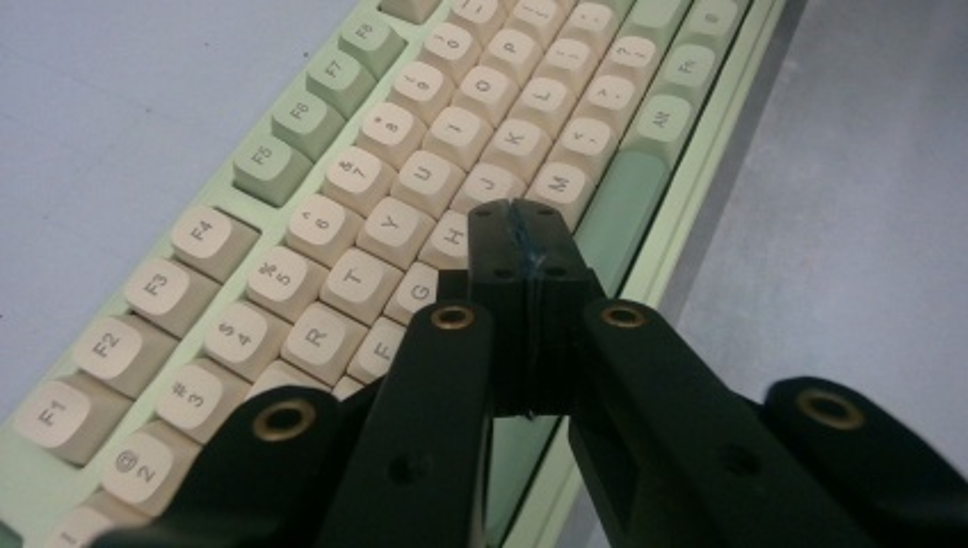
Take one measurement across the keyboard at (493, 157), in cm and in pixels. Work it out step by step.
Physical size ≈ 23.3 cm
Edges: (78, 336), (768, 40)
Apparent size = √((768 - 78)² + (336 - 40)²) = 751 px
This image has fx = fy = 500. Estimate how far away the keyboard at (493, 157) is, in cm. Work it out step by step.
Distance from the camera = focal length · physical size / apparent size = 500 · 23.3 / 751 = 15.5 cm
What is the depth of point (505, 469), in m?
0.12
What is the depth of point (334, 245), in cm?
14.1
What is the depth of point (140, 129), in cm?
21.3
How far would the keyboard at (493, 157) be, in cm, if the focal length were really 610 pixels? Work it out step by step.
Distance from the camera = focal length · physical size / apparent size = 610 · 23.3 / 751 = 18.9 cm
